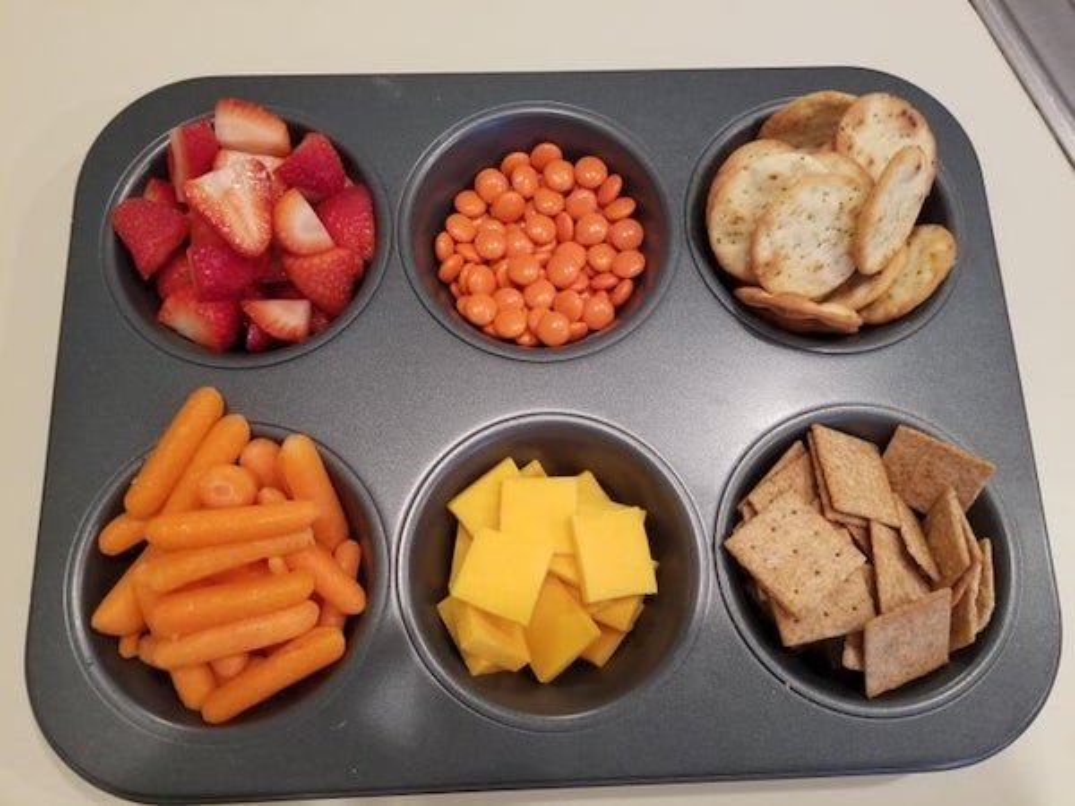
How far is the pile of orange candies near (541, 248) from me, looking through this camera? Measure in centimeters. Around 53.9 centimeters
Give me the depth of the gray metal muffin tin near (558, 412). Measure in centimeters. Around 50.1 centimeters
the chopped strawberry pile near (249, 231) further than 110 centimeters from cam
Reply YES or NO. NO
Estimate how far from the lens the spot at pixel (993, 645) is. Measure in centimeters. Around 47.5 centimeters
Guess how far the pile of wheat crackers near (871, 552) is from the lens. Measure in centimeters. Around 48.3 centimeters
Tell me which of the spot at pixel (715, 88) and the pile of baby carrots near (232, 563) is more distant from the lens. The spot at pixel (715, 88)
What is the distance between the camera and the spot at pixel (171, 543)? Measure in centimeters. Around 45.5 centimeters
